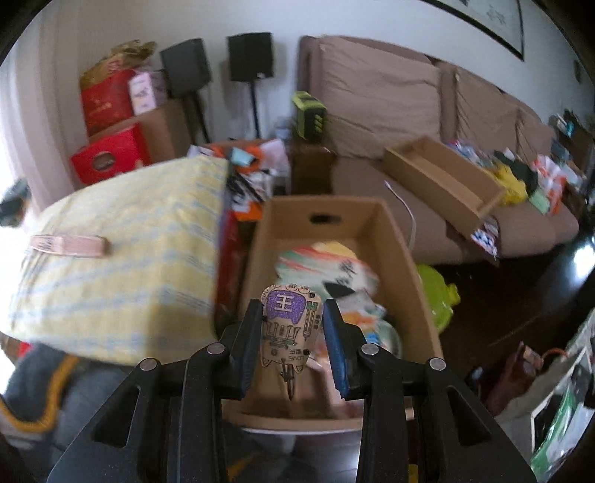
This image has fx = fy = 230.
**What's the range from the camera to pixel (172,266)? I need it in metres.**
0.211

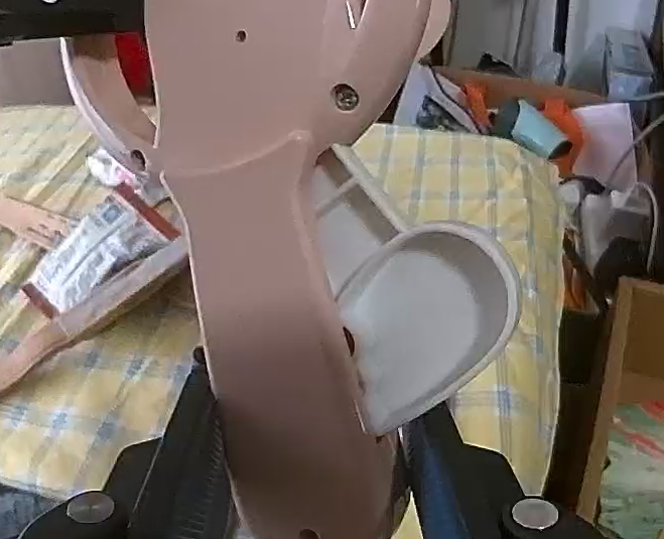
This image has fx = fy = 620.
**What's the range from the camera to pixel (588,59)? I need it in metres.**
1.142

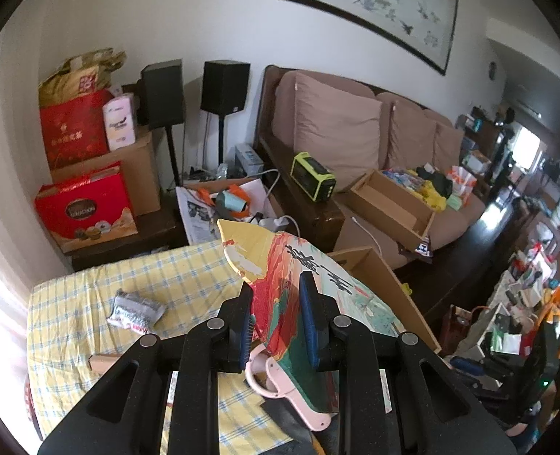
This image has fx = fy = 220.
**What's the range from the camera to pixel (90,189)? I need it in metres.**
0.462

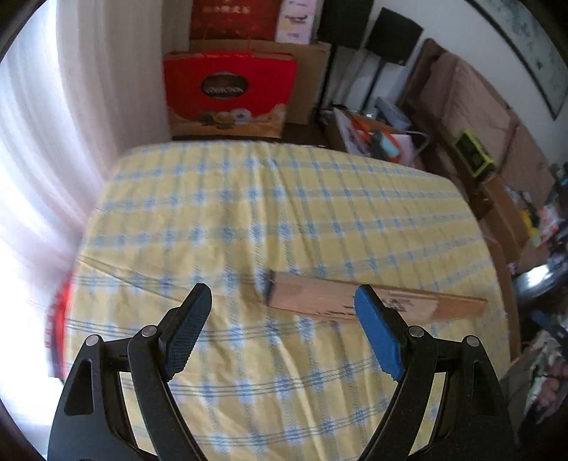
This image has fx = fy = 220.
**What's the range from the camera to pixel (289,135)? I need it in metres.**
0.611

